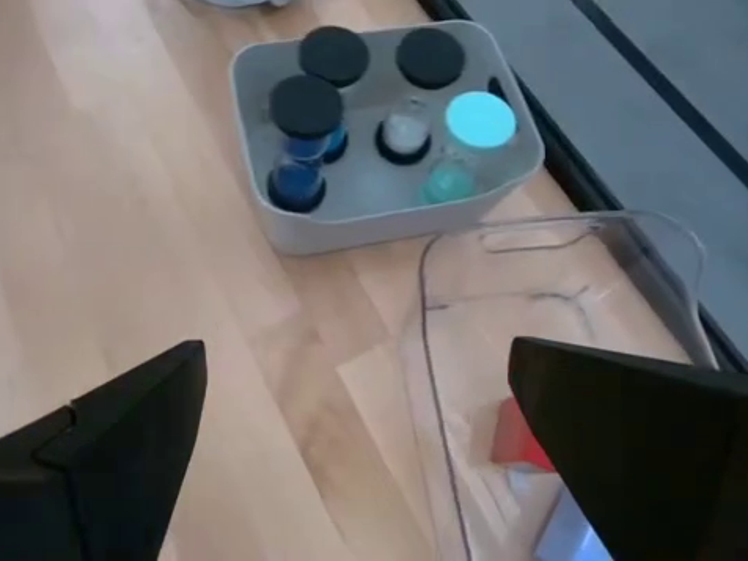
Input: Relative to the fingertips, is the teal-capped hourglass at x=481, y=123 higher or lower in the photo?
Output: higher
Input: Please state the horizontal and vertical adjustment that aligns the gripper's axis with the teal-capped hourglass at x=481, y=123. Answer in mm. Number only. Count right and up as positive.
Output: 91, 34
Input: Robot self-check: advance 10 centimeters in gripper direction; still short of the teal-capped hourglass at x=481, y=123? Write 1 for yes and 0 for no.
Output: 1
